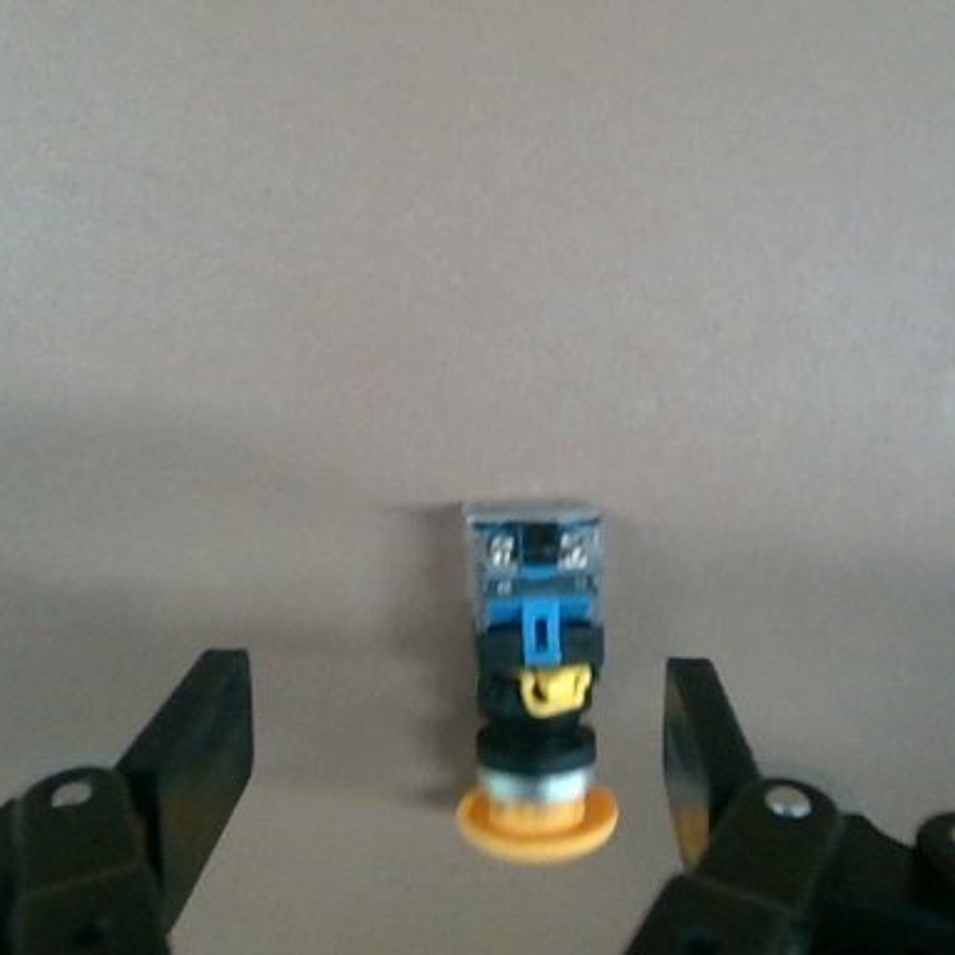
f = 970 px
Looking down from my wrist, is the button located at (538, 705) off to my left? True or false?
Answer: false
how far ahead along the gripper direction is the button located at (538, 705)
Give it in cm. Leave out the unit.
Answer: 4.7
